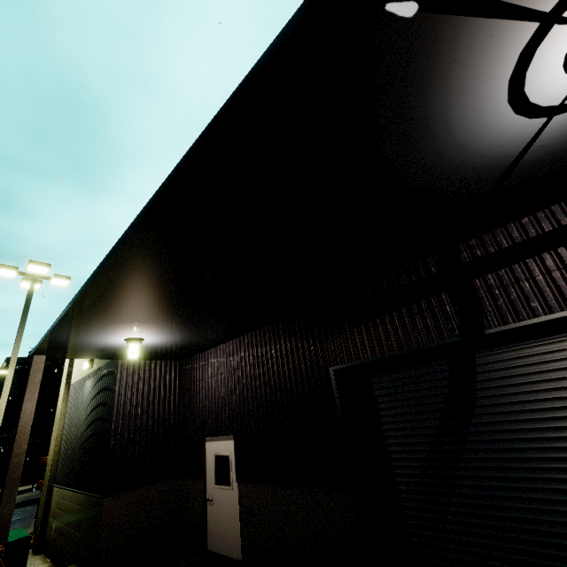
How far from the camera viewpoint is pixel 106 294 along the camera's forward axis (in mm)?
4418

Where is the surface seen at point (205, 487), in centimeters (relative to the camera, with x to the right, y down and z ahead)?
(-207, 546, 759)

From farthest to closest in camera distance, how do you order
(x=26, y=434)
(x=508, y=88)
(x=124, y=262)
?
(x=26, y=434) > (x=124, y=262) > (x=508, y=88)

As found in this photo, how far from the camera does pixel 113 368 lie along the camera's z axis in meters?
8.47

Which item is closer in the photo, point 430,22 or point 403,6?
point 403,6

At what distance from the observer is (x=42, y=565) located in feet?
28.0

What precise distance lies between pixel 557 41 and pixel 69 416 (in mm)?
14906

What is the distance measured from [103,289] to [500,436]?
6015 millimetres

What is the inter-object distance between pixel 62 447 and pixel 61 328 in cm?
829

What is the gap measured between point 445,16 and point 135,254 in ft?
11.7

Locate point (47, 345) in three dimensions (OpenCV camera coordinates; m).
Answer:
(-5.28, 1.40, 6.34)

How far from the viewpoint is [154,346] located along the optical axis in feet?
24.9

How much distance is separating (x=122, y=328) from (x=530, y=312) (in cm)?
697

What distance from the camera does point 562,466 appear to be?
3.42 m

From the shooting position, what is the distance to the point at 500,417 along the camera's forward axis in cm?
391

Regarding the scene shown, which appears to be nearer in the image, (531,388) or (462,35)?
(462,35)

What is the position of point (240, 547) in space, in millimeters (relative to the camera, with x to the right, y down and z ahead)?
(-964, 5916, 6363)

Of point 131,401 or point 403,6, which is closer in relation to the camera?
point 403,6

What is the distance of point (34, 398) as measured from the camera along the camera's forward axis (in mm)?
6578

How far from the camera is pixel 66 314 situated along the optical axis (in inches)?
194

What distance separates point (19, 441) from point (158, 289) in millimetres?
5291

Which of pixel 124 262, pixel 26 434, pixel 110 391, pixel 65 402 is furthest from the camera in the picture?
pixel 65 402

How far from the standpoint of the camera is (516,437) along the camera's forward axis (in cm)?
376
